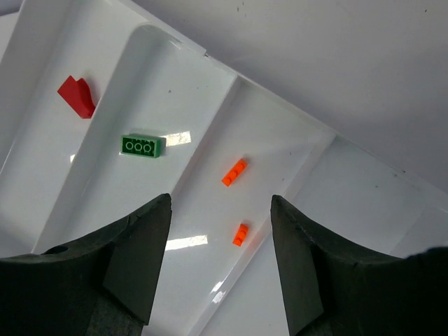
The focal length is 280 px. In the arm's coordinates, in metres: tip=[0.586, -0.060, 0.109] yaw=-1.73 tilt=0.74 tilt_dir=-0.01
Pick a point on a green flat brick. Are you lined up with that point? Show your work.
Green flat brick: at (141, 146)
Where the gripper would land if lowered vertically: (238, 174)
Error right in the image ≈ -0.081 m
Error up in the image ≈ 0.023 m
Image right, in the arm's axes = (cos(yaw), sin(yaw)) = (cos(-1.73), sin(-1.73)) = (-0.159, -0.987)
Image up, in the arm's axes = (-sin(yaw), cos(yaw)) = (0.987, -0.159)
Move = error right × image right + error up × image up = -0.081 × (-0.159, -0.987) + 0.023 × (0.987, -0.159) = (0.036, 0.076) m
Target = tip + move = (0.586, -0.060) + (0.036, 0.076) = (0.622, 0.016) m
Distance to move = √(0.036² + 0.076²) = 0.084 m
Lined up (within 0.02 m)? 0.084 ≥ 0.02, so no
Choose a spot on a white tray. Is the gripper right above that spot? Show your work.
White tray: at (280, 161)
Where the gripper would land if lowered vertically: (238, 174)
Error right in the image ≈ 0.035 m
Error up in the image ≈ 0.011 m
Image right, in the arm's axes = (cos(yaw), sin(yaw)) = (cos(-1.73), sin(-1.73)) = (-0.159, -0.987)
Image up, in the arm's axes = (-sin(yaw), cos(yaw)) = (0.987, -0.159)
Move = error right × image right + error up × image up = 0.035 × (-0.159, -0.987) + 0.011 × (0.987, -0.159) = (0.005, -0.036) m
Target = tip + move = (0.586, -0.060) + (0.005, -0.036) = (0.591, -0.096) m
Distance to move = √(0.005² + (-0.036)²) = 0.036 m
Lined up (within 0.02 m)? 0.036 ≥ 0.02, so no
